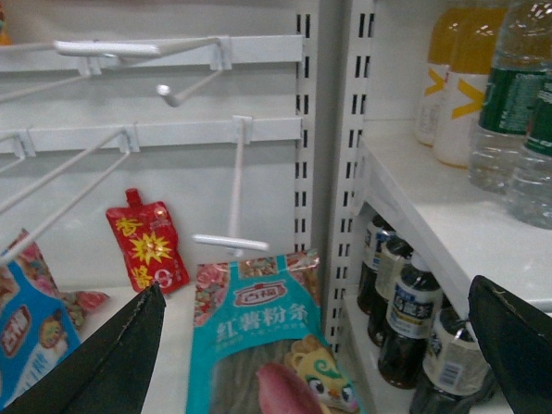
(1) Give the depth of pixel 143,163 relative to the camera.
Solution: 52.2 centimeters.
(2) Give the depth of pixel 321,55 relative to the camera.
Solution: 51.9 centimeters.
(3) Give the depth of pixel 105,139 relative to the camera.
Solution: 46.9 centimeters.
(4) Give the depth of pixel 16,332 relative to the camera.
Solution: 31.8 centimeters.
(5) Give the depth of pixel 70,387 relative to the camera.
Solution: 6.4 centimeters.
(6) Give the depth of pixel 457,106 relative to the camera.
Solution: 39.7 centimeters.
